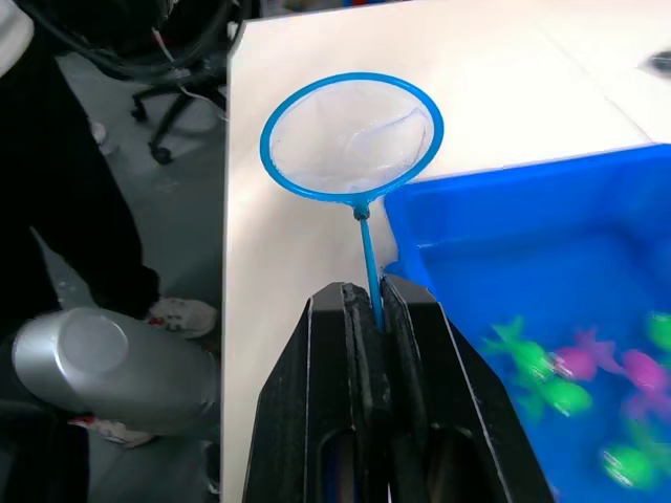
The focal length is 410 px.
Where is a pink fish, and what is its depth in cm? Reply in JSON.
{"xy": [577, 362], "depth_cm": 23.1}
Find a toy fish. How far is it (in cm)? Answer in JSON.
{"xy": [532, 361], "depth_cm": 22.8}
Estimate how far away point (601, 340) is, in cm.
24.3
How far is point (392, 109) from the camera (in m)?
0.171
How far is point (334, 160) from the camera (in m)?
0.165
